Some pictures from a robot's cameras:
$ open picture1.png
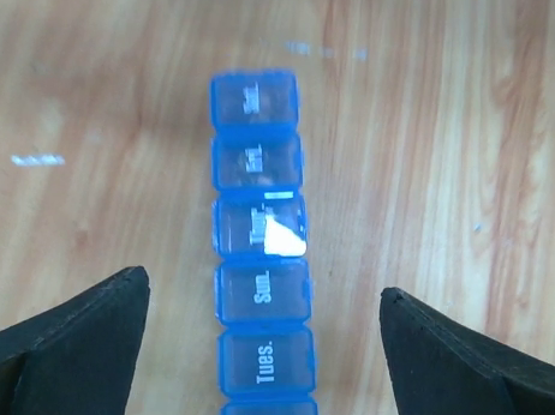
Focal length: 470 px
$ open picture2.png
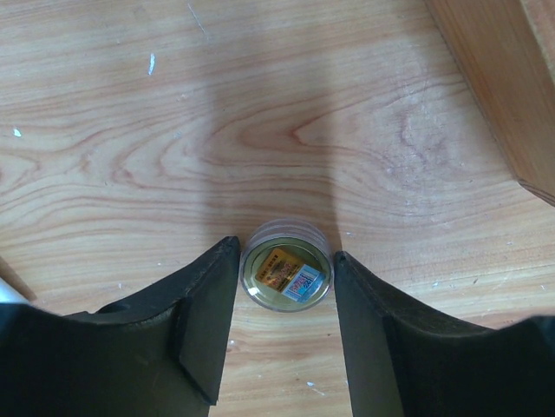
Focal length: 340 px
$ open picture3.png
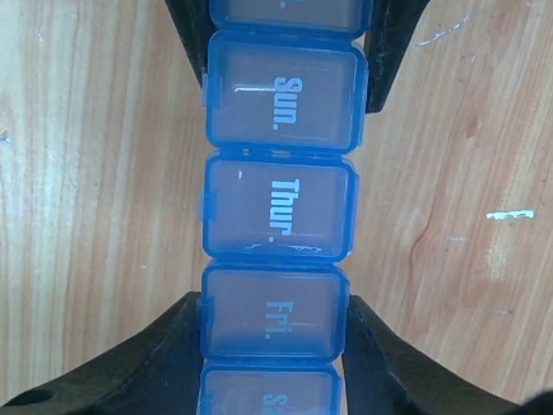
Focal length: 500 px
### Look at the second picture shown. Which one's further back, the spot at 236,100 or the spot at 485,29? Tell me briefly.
The spot at 236,100, I'd say.

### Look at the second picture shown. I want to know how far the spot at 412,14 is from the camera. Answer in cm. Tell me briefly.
Roughly 11.2 cm.

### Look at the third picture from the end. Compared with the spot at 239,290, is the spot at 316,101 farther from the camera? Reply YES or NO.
YES.

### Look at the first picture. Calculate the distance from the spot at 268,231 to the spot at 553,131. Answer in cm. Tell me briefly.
Roughly 14.8 cm.

